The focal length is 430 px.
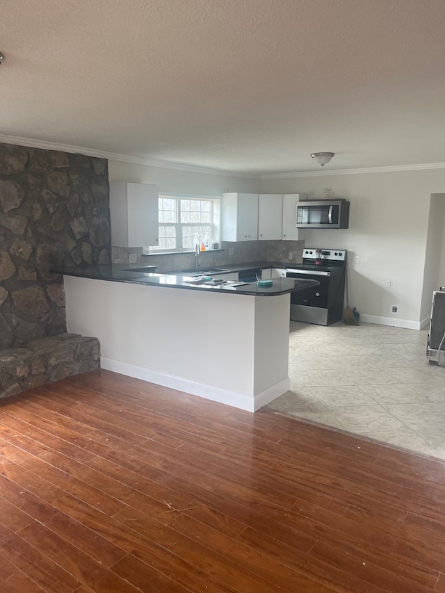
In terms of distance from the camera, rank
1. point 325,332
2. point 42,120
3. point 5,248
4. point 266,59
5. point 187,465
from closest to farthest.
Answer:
point 266,59 → point 187,465 → point 42,120 → point 5,248 → point 325,332

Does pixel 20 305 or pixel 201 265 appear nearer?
pixel 20 305

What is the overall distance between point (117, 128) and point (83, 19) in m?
1.93

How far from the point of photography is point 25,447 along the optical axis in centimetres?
288

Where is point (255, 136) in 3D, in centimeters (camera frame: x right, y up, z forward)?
(29, 142, 383)

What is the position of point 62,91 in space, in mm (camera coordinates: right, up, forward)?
(-942, 1210, 2551)

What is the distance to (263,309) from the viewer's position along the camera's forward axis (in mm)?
3447

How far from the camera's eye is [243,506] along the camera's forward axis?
229cm

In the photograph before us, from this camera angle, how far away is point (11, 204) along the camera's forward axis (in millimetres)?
4035

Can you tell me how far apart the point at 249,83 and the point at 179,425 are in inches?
91.3

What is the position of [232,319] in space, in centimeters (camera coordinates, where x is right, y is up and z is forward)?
(8, -19, 349)

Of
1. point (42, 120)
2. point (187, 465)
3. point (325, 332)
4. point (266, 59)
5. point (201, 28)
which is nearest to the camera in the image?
point (201, 28)

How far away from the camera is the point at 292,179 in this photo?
7031 mm

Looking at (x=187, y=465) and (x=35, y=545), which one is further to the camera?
(x=187, y=465)

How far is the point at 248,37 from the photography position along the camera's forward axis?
177 centimetres

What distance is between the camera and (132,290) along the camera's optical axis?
4.15 metres

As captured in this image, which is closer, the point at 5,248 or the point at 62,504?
the point at 62,504

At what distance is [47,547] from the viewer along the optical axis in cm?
200

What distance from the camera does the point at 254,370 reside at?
3.42 meters

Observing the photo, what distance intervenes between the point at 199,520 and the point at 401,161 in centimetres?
498

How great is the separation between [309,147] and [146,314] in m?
2.34

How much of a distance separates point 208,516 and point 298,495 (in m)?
0.52

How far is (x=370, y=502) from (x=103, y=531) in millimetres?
1394
